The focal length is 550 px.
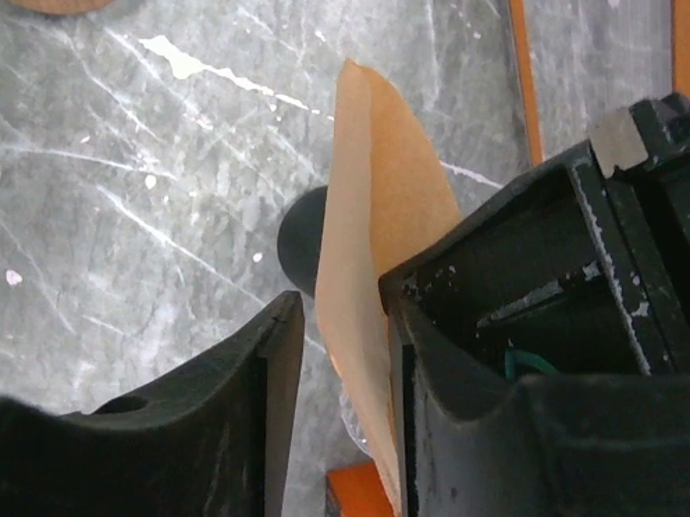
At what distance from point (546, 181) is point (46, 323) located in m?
0.371

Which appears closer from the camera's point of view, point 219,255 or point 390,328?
point 390,328

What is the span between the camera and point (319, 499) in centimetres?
53.5

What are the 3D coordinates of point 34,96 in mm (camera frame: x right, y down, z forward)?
(-185, -97, 327)

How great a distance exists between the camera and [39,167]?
343mm

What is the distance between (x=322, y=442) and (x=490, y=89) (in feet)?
1.126

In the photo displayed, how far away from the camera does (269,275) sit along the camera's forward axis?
426mm

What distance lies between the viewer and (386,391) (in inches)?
5.97

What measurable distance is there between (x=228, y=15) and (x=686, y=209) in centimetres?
33.3

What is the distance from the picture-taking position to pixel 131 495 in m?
0.049

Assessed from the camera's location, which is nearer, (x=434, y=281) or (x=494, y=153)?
(x=434, y=281)

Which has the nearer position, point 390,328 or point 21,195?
point 390,328

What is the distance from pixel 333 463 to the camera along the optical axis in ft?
1.718

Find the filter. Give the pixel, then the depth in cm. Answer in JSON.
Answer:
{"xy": [377, 182], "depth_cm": 14.7}

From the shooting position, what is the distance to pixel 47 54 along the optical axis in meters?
0.321

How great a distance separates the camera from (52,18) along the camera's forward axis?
0.315 m

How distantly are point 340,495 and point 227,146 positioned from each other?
0.324 metres

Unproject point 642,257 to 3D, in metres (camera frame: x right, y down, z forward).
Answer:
(0.049, 0.000, 0.089)
